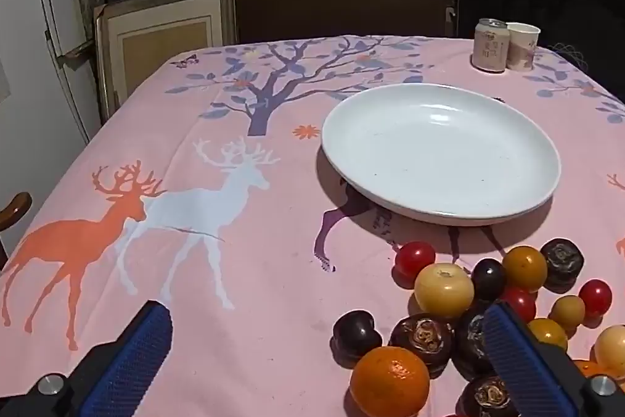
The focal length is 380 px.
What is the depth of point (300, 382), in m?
0.221
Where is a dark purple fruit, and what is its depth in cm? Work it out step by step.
Location: (353, 334)
Edge pixels: (334, 345), (374, 325)
Apparent span = √((374 - 334)² + (345 - 325)²) = 45 px
Physical span ≈ 2.8 cm
Depth = focal length × physical span / apparent span = 380 × 2.8 / 45 = 23.6 cm
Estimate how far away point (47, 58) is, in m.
1.129
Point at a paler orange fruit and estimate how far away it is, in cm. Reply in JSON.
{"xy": [391, 382], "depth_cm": 18.5}
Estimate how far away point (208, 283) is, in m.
0.282
